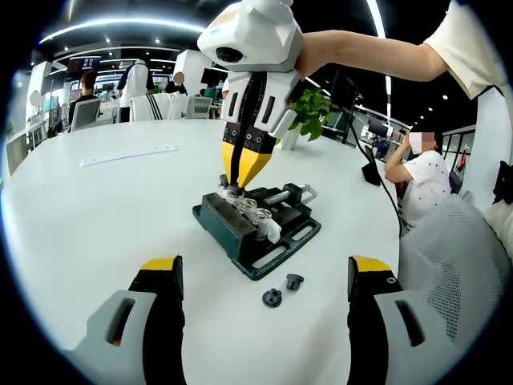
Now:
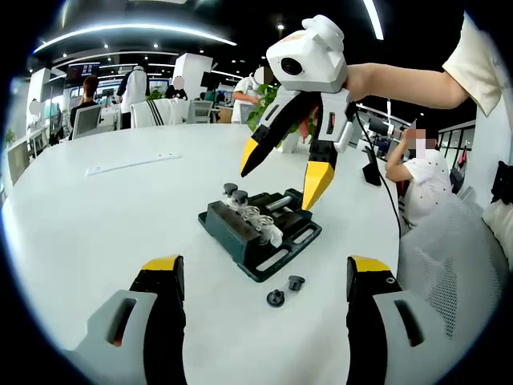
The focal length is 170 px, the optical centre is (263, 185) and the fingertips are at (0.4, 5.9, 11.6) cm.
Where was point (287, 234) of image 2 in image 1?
[285, 230]
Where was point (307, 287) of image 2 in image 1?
[306, 287]
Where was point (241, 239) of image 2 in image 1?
[237, 233]
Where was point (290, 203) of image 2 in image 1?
[289, 198]
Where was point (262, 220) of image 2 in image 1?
[259, 213]
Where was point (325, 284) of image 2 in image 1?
[324, 283]
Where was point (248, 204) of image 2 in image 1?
[245, 197]
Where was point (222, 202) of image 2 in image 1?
[218, 194]
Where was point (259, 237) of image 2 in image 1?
[255, 232]
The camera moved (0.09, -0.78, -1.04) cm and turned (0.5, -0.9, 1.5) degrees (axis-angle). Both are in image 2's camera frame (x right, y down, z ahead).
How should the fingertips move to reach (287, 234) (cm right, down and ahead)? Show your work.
In image 1: (285, 230)
Lens distortion: small
Corrected for the turn = (285, 230) rotated by (-0.5, 0.9, -1.5) degrees = (289, 231)
Shift in y = 231 − 234 = -3 px, too small to triangulate
Estimated depth ≈ 23.0 cm
Right of the camera ≈ 3.4 cm
Down from the camera ≈ 6.9 cm
Offset = (right, down, depth) − fingertips = (3.4, 6.9, 23.0) − (0.4, 5.9, 11.6) = (3.0, 1.0, 11.4) cm
If I closed now, would that point be between the fingertips? no
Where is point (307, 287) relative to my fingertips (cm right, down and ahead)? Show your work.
In image 1: (306, 287)
Lens distortion: too large to triangulate
Estimated depth ≈ 16.6 cm
Right of the camera ≈ 5.1 cm
Down from the camera ≈ 11.8 cm
Offset = (right, down, depth) − fingertips = (5.1, 11.8, 16.6) − (0.4, 5.9, 11.6) = (4.7, 5.9, 5.0) cm
If I closed now, would that point be between the fingertips? no
